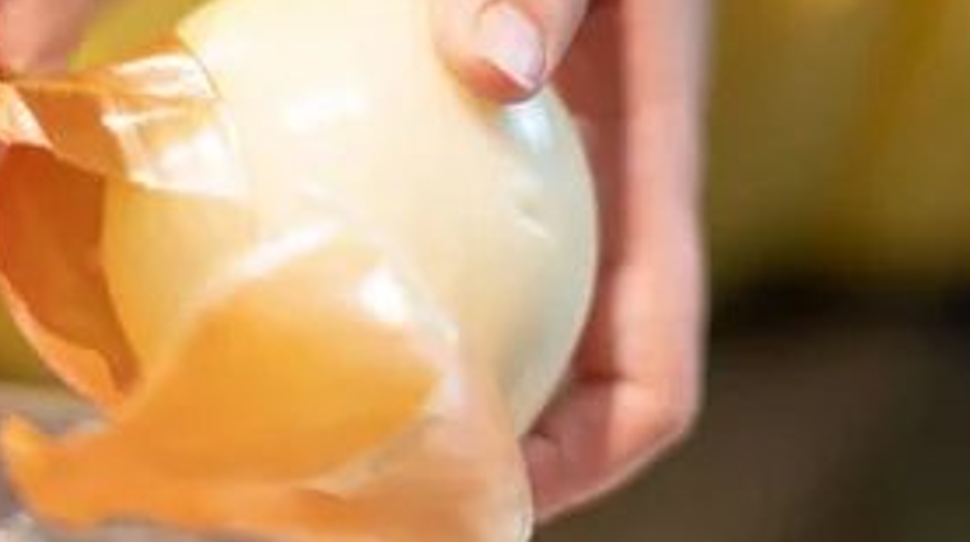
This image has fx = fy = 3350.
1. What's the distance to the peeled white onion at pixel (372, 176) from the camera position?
20.9 inches
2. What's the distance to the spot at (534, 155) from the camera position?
21.6 inches
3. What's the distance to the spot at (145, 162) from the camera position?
20.8 inches
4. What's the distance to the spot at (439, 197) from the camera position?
21.0 inches
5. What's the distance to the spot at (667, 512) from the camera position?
30.4 inches
